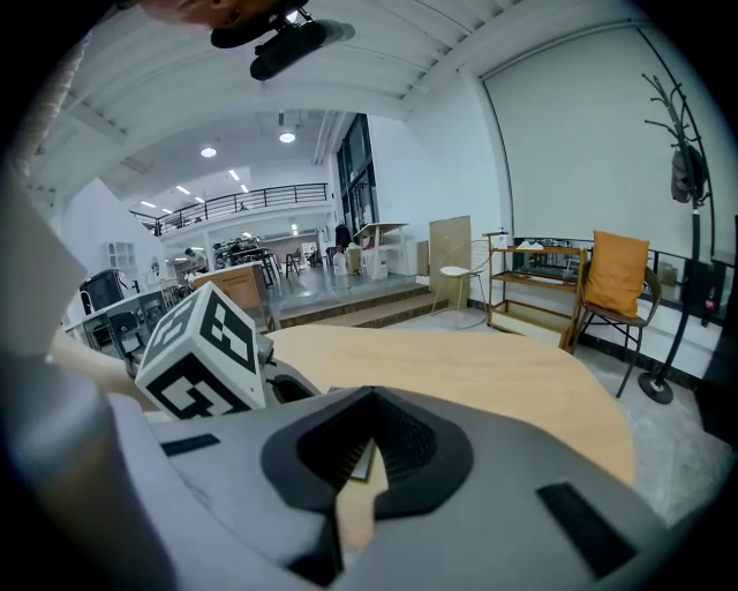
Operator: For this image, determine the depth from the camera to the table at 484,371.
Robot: Somewhere near 0.32 m.
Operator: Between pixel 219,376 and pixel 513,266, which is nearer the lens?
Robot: pixel 219,376
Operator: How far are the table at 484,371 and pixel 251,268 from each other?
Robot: ~1.70 m
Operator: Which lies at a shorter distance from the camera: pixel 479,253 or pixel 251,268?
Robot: I'd say pixel 251,268.
